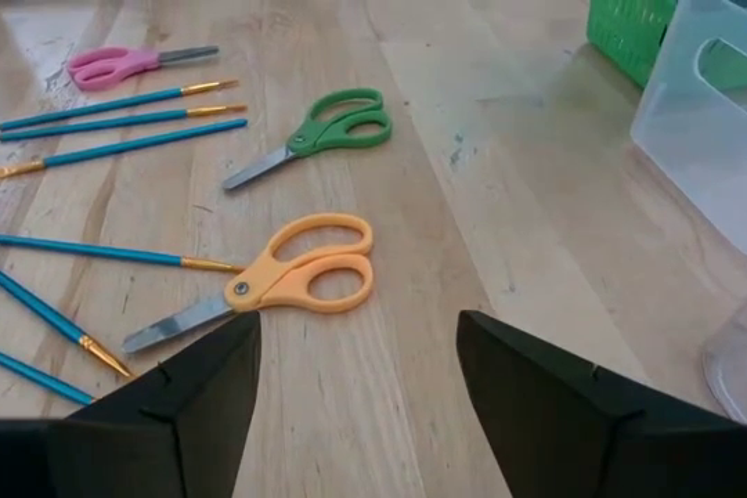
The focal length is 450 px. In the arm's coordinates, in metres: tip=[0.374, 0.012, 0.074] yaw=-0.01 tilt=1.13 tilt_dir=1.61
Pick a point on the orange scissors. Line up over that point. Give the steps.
Orange scissors: at (271, 284)
Spot straight below the gripper: (364, 439)
Offset right in the image ≈ -0.037 m
Offset up in the image ≈ 0.066 m
Image right, in the arm's axes = (cos(yaw), sin(yaw)) = (cos(-0.01), sin(-0.01)) = (1.000, -0.010)
Image up, in the arm's axes = (-sin(yaw), cos(yaw)) = (0.010, 1.000)
Move = offset right × image right + offset up × image up = -0.037 × (1.000, -0.010) + 0.066 × (0.010, 1.000) = (-0.036, 0.066) m
New position = tip + move = (0.374, 0.012) + (-0.036, 0.066) = (0.338, 0.078) m
Length of the move = √((-0.036)² + 0.066²) = 0.075 m
Already lined up (within 0.02 m)? 0.075 ≥ 0.02, so no
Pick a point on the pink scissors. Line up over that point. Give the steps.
Pink scissors: at (98, 68)
Spot straight below the gripper: (364, 439)
Offset right in the image ≈ -0.189 m
Offset up in the image ≈ 0.282 m
Image right, in the arm's axes = (cos(yaw), sin(yaw)) = (cos(-0.01), sin(-0.01)) = (1.000, -0.010)
Image up, in the arm's axes = (-sin(yaw), cos(yaw)) = (0.010, 1.000)
Move = offset right × image right + offset up × image up = -0.189 × (1.000, -0.010) + 0.282 × (0.010, 1.000) = (-0.186, 0.284) m
New position = tip + move = (0.374, 0.012) + (-0.186, 0.284) = (0.188, 0.296) m
Length of the move = √((-0.186)² + 0.284²) = 0.339 m
Already lined up (within 0.02 m)? 0.339 ≥ 0.02, so no
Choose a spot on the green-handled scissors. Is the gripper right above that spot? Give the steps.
Green-handled scissors: at (320, 136)
Spot straight below the gripper: (364, 439)
Offset right in the image ≈ -0.015 m
Offset up in the image ≈ 0.175 m
Image right, in the arm's axes = (cos(yaw), sin(yaw)) = (cos(-0.01), sin(-0.01)) = (1.000, -0.010)
Image up, in the arm's axes = (-sin(yaw), cos(yaw)) = (0.010, 1.000)
Move = offset right × image right + offset up × image up = -0.015 × (1.000, -0.010) + 0.175 × (0.010, 1.000) = (-0.013, 0.175) m
New position = tip + move = (0.374, 0.012) + (-0.013, 0.175) = (0.361, 0.187) m
Length of the move = √((-0.013)² + 0.175²) = 0.175 m
Lined up (within 0.02 m)? 0.175 ≥ 0.02, so no
